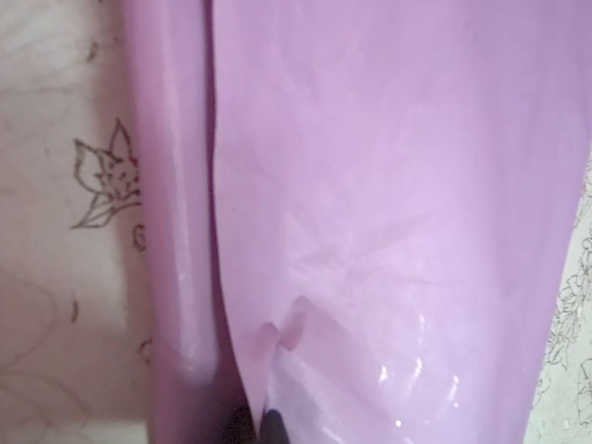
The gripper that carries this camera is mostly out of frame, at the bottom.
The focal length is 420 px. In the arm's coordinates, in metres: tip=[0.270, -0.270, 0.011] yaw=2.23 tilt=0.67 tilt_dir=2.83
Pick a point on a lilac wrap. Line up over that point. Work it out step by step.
Lilac wrap: pixel (392, 157)
Going straight down, the gripper lands at: (243, 428)
Offset right in the image ≈ 0.035 m
Offset up in the image ≈ 0.059 m
Image right, in the arm's axes = (cos(yaw), sin(yaw)) = (cos(2.23), sin(2.23)) = (-0.612, 0.790)
Image up, in the arm's axes = (-sin(yaw), cos(yaw)) = (-0.790, -0.612)
Move = offset right × image right + offset up × image up = 0.035 × (-0.612, 0.790) + 0.059 × (-0.790, -0.612) = (-0.068, -0.008) m
New position = tip + move = (0.270, -0.270) + (-0.068, -0.008) = (0.202, -0.278) m
Length of the move = √((-0.068)² + (-0.008)²) = 0.068 m
Lined up before the move (within 0.02 m)? 0.068 ≥ 0.02, so no
